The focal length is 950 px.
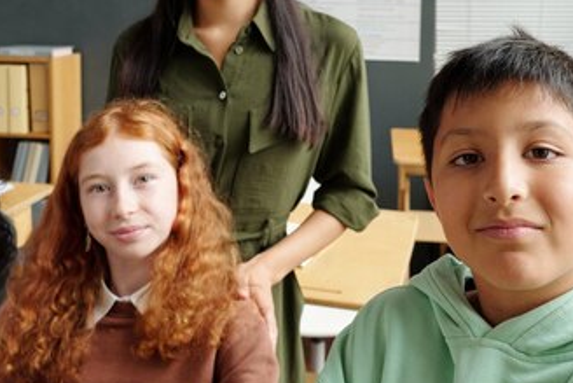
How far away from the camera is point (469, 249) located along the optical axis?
0.92 metres

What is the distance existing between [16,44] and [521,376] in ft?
14.7

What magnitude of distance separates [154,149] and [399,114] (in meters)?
3.49

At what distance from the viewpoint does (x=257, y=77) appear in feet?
5.27

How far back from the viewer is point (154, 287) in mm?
1283

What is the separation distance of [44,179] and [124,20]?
91 centimetres

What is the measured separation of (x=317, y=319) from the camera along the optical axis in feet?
7.47

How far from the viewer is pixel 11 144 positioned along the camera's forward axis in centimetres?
482

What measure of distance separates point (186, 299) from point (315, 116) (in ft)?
1.55

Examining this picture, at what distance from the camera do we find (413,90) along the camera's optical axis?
15.5 feet

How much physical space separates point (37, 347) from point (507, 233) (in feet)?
2.20

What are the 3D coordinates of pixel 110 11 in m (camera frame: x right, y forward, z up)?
(-0.89, 4.83, 0.92)

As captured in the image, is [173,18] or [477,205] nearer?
[477,205]

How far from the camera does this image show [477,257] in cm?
91

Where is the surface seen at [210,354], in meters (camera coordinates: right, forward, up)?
(-0.10, 1.27, -0.22)

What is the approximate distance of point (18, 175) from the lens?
4665 millimetres

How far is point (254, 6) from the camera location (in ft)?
5.36

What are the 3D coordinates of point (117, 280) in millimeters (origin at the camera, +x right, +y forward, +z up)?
(-241, 1349, -127)

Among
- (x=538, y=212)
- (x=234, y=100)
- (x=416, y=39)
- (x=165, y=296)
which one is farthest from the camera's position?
(x=416, y=39)

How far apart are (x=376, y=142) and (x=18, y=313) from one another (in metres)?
3.54

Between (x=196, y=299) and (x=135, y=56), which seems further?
(x=135, y=56)

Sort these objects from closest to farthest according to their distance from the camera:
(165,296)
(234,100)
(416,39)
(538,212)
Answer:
(538,212) < (165,296) < (234,100) < (416,39)

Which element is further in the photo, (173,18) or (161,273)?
(173,18)
